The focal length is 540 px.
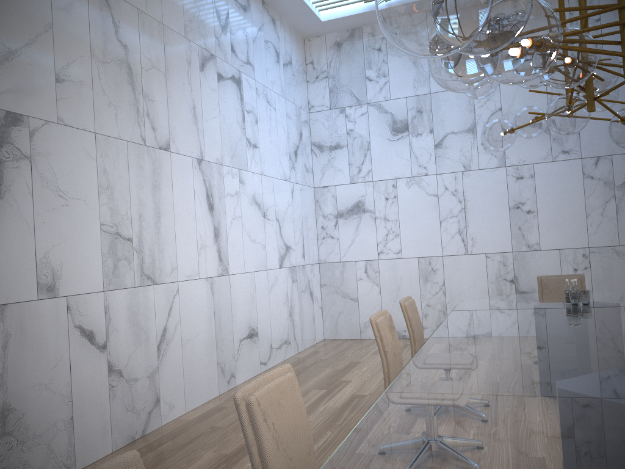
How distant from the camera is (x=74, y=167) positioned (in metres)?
4.04

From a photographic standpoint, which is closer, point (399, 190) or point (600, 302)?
point (600, 302)

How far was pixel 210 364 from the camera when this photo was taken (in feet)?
18.4

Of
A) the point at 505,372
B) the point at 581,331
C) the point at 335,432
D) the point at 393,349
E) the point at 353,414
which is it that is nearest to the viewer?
the point at 505,372

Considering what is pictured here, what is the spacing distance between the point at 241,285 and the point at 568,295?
3.47m

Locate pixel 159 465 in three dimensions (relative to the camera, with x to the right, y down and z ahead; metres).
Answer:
(-1.09, 1.65, 3.87)

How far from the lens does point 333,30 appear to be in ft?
28.8

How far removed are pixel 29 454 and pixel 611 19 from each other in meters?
8.38

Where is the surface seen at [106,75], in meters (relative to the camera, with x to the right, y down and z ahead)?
(-1.69, -1.31, 4.45)

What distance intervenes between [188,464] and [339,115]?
6.26 metres

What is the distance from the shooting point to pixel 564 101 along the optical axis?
141 inches

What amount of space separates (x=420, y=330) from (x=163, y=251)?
243 cm

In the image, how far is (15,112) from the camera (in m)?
3.59

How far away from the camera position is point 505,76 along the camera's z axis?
5.85 ft

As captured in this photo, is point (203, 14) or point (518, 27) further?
point (203, 14)

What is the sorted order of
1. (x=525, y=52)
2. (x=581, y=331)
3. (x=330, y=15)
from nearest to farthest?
(x=525, y=52), (x=581, y=331), (x=330, y=15)

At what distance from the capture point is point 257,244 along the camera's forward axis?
6.84 m

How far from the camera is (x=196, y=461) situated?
12.8ft

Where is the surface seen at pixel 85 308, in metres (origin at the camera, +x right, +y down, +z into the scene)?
(-1.70, 0.55, 4.04)

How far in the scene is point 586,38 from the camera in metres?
2.48

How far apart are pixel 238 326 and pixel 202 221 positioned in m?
1.35

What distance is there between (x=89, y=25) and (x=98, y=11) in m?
0.20

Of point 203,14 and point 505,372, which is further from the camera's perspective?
point 203,14
